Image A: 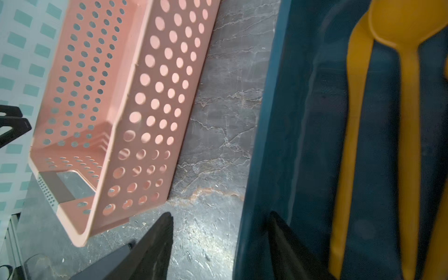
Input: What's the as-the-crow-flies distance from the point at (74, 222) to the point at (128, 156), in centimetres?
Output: approx. 6.9 centimetres
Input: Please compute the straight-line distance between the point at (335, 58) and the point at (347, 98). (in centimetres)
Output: approx. 3.2 centimetres
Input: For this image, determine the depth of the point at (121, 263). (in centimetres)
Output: approx. 6.2 centimetres
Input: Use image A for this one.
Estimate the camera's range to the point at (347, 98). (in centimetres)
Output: approx. 11.7 centimetres
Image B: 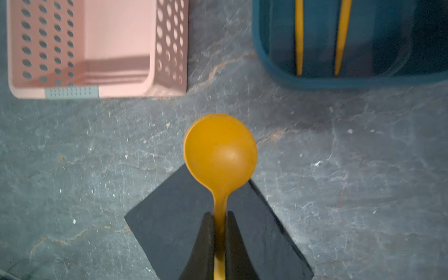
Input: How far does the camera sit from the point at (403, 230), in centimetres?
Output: approx. 16.5 centimetres
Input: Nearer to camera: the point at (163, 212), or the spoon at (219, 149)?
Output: the spoon at (219, 149)
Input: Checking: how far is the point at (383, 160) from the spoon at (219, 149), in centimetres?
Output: approx. 19.6 centimetres
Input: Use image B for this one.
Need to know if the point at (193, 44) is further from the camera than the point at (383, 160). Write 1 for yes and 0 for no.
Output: 1
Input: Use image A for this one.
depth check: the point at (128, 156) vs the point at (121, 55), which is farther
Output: the point at (121, 55)
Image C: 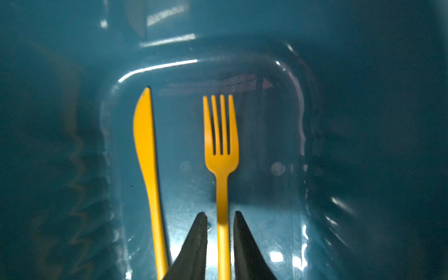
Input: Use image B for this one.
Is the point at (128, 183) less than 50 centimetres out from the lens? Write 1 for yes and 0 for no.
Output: 1
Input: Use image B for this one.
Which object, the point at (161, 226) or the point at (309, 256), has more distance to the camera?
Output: the point at (161, 226)
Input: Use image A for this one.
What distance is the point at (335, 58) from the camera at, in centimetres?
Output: approx. 12.4 centimetres
